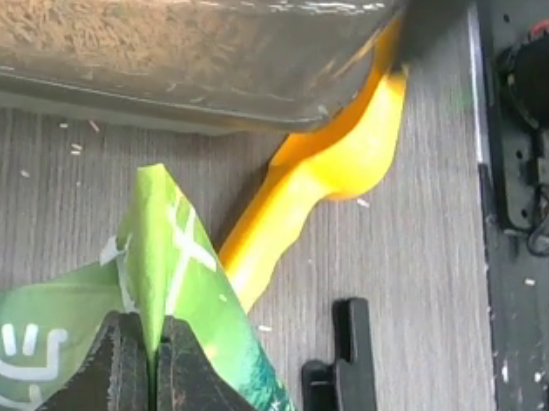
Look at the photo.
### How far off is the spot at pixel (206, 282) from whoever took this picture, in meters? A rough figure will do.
Roughly 0.16 meters.

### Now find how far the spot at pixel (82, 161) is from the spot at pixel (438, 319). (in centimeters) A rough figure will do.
They're about 23 centimeters apart.

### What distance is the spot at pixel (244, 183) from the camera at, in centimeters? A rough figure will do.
Depth: 36 centimeters.

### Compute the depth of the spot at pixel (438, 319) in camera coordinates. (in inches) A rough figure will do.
Its depth is about 16 inches.

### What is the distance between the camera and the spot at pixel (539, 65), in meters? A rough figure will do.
Somewhere near 0.47 meters.

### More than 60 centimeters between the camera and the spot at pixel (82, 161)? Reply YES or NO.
NO.

